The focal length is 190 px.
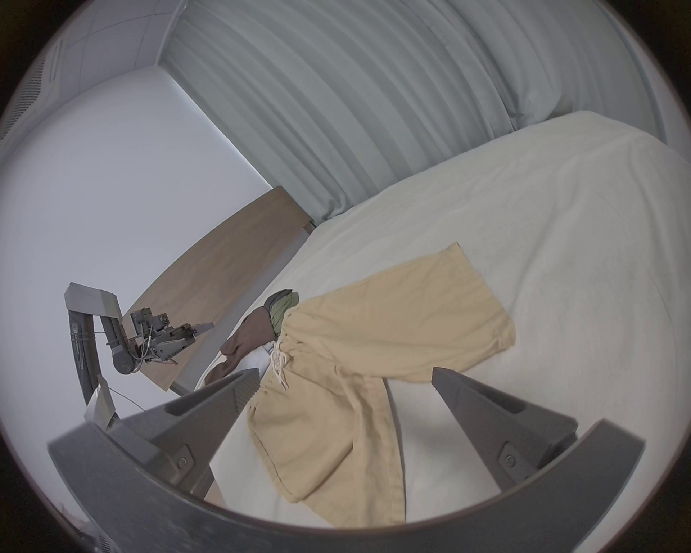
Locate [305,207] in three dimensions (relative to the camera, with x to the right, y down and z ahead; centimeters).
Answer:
(-30.4, -53.7, 137.0)

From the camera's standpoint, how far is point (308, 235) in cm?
143.9

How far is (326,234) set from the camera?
106.3 centimetres

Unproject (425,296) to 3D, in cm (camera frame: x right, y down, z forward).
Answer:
(12.8, 3.0, 28.2)

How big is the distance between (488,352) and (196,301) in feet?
3.742

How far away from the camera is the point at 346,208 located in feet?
4.330

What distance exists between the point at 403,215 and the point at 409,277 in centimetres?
34.3

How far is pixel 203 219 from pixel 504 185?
1.447 metres

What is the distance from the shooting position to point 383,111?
0.779 metres

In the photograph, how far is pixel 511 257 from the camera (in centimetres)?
22.0

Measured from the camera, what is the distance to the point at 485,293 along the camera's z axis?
209mm

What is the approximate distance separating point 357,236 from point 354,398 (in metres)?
0.601

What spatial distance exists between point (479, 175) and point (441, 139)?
51.3cm

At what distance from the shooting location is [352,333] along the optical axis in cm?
30.9

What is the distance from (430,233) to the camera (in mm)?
419

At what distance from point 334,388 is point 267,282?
997 mm

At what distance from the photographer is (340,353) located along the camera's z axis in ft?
0.874

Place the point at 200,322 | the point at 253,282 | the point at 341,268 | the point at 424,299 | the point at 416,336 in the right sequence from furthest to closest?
the point at 253,282, the point at 200,322, the point at 341,268, the point at 424,299, the point at 416,336

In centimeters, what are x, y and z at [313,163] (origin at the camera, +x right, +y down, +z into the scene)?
(-21.6, -79.0, 115.6)

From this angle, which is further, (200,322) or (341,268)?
(200,322)

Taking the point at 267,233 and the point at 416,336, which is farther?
the point at 267,233

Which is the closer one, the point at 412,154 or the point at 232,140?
the point at 412,154

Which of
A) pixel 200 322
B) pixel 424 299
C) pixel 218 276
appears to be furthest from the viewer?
pixel 218 276
